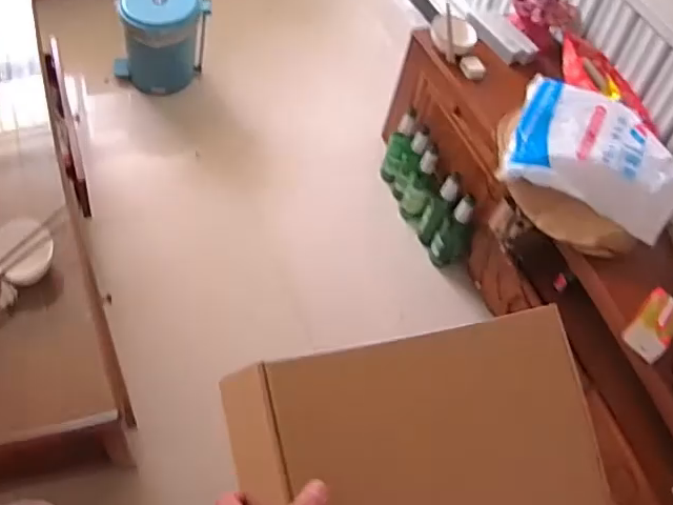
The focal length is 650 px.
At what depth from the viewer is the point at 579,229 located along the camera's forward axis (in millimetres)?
1368

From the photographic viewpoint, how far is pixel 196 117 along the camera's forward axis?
1.968 metres

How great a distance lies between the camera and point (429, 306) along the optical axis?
5.782 ft

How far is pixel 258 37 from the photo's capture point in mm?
2252

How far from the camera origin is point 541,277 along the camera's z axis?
1519 millimetres

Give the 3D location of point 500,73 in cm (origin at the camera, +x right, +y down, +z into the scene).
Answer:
(42.8, -44.3, 157.5)

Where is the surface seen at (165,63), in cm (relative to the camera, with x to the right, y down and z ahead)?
(-53.3, -58.9, 191.2)

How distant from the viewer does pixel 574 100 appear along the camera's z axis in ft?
4.820

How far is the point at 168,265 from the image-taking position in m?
1.619

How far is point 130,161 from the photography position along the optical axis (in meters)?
1.761

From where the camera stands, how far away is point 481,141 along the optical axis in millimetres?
1568

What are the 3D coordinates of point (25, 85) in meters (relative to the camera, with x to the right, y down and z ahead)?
(-0.700, -0.362, 1.302)

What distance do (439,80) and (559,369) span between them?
1234mm
